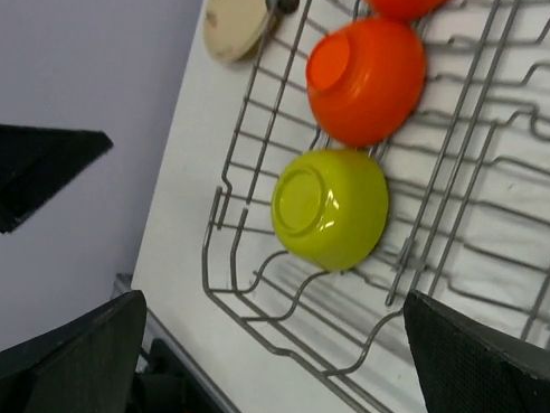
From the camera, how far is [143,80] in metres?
0.720

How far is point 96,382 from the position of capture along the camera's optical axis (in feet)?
0.348

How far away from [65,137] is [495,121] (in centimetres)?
29.6

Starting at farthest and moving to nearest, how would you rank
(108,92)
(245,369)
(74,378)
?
(108,92), (245,369), (74,378)

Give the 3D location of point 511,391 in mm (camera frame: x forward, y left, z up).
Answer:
(76, -43, -33)

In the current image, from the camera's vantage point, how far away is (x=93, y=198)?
0.721 meters

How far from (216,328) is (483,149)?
1.220 feet

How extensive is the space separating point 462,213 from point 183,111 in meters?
0.488

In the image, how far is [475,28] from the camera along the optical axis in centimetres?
34.3

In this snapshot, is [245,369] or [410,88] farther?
[245,369]

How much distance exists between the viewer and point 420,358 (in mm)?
127

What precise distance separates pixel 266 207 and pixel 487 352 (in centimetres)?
42.4

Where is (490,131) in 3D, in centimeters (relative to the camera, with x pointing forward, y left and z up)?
(31.9, -15.5, 5.4)

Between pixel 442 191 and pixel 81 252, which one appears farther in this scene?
pixel 81 252

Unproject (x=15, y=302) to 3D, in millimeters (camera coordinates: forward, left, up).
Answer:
(689, 416, -154)

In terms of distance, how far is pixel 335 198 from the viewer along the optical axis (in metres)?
0.352

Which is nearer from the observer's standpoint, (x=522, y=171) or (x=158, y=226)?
(x=522, y=171)

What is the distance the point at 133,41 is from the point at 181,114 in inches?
5.26

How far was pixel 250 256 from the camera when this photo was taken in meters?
0.512

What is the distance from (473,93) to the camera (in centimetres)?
33.5

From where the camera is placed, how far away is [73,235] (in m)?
0.717

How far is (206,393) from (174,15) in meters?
0.575

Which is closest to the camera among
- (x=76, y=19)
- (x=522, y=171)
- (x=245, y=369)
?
(x=522, y=171)
